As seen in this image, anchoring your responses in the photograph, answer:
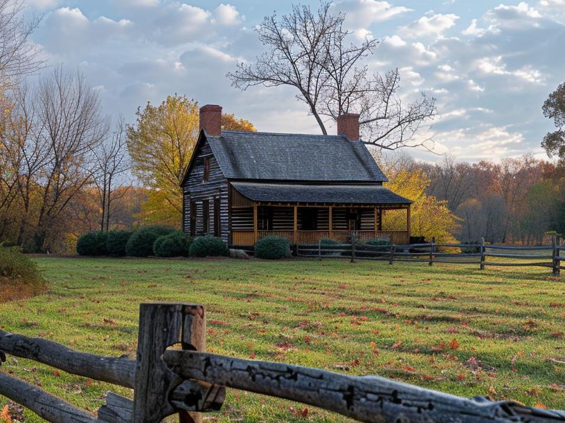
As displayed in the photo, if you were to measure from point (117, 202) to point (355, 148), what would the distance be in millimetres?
33821

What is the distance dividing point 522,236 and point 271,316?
59.7 metres

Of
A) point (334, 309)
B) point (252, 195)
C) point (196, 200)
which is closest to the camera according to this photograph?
point (334, 309)

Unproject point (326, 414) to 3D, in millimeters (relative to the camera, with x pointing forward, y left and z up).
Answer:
(5995, -420, -1937)

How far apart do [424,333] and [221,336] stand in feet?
10.4

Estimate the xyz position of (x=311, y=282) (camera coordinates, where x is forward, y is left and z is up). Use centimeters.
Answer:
(1930, -88, -216)

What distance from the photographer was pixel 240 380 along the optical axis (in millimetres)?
2872

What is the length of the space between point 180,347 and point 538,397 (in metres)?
4.37

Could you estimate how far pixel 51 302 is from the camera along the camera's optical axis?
14.4 m

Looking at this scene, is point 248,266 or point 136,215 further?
point 136,215

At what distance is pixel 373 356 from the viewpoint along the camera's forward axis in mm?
8279

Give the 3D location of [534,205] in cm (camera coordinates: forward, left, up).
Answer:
(5917, -2386, 56)

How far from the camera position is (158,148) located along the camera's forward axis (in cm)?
4641

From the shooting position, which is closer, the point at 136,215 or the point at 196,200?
the point at 196,200

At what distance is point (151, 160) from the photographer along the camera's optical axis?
4637 cm

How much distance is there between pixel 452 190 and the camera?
75.9 metres

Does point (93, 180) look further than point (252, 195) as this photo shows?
Yes

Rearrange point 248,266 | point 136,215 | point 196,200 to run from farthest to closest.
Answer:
1. point 136,215
2. point 196,200
3. point 248,266

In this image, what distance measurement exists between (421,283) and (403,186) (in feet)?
78.2

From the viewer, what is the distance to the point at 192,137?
47.2 meters

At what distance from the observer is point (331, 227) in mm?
34496

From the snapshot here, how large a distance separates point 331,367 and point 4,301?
925 centimetres

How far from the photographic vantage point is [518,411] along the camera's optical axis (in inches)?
75.3
